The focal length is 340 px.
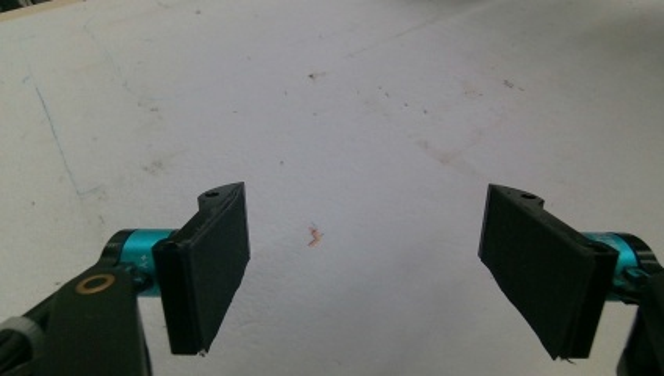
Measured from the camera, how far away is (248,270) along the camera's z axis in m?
0.163

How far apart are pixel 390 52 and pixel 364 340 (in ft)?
0.736

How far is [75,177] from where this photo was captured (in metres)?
0.198

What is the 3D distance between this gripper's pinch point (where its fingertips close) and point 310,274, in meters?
0.062

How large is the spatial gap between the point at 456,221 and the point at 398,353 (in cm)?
7.4

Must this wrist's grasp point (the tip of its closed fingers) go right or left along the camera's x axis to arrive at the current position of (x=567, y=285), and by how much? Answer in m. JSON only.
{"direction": "right", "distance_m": 0.039}

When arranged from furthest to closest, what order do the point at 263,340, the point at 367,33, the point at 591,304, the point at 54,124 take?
1. the point at 367,33
2. the point at 54,124
3. the point at 263,340
4. the point at 591,304

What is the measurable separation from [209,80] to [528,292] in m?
0.247

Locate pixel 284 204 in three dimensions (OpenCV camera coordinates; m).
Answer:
(-0.026, 0.009, 0.186)

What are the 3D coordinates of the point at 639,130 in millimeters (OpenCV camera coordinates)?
(201, -38, 221)

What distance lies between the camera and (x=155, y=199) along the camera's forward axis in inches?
7.42

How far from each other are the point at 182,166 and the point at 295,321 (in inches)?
4.56

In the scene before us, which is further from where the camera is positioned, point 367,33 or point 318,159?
point 367,33

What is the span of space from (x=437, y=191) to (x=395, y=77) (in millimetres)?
108

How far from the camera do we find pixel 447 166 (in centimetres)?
20.2

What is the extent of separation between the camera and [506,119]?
0.227m

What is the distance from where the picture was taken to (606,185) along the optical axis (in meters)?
0.194

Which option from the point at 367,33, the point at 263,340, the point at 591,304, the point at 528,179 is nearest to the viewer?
the point at 591,304

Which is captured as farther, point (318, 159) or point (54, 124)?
point (54, 124)

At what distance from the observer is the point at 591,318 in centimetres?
6.7

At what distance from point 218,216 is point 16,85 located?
0.930ft

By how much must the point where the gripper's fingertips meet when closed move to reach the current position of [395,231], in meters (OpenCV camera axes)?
(0.023, 0.015, 0.062)

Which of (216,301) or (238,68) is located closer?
(216,301)

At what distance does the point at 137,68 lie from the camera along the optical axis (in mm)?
266

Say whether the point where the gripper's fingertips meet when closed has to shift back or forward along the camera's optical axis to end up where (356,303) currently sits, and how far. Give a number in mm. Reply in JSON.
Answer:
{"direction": "forward", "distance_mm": 40}

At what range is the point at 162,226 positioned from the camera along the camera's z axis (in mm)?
178

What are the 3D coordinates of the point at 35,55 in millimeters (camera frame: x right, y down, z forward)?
(-245, -109, 279)
